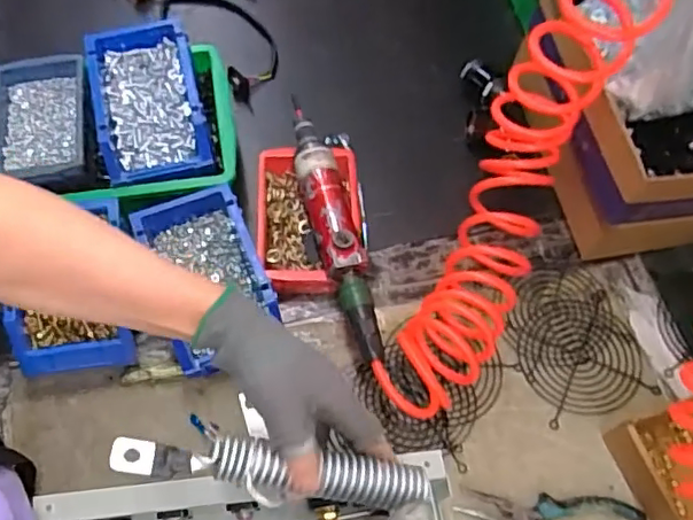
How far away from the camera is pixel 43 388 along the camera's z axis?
58.0 centimetres

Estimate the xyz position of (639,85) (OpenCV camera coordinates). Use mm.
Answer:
(248, -147, 586)

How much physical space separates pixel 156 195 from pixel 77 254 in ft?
0.799

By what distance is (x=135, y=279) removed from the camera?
386 millimetres

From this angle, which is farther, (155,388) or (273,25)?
(273,25)

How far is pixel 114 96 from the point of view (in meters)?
0.631

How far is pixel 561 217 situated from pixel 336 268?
0.887 feet

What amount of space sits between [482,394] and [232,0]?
573 millimetres

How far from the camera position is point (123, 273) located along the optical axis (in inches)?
15.08

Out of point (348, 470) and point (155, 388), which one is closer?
point (348, 470)

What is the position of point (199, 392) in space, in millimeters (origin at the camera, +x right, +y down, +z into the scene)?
(-141, 126, 590)

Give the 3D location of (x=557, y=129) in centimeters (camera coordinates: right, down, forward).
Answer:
(18.4, -11.5, 59.9)

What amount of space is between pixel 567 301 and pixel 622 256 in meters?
0.081

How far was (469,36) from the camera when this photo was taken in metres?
0.801

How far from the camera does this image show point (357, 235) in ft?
1.930

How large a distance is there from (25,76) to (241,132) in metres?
0.234

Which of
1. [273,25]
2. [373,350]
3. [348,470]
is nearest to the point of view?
[348,470]

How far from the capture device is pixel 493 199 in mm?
683

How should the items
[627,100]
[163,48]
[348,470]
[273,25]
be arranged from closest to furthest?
1. [348,470]
2. [627,100]
3. [163,48]
4. [273,25]

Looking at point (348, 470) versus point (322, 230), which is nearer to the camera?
point (348, 470)

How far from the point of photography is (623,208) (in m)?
0.599

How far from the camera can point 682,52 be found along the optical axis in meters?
0.562

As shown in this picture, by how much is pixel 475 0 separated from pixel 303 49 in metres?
0.220
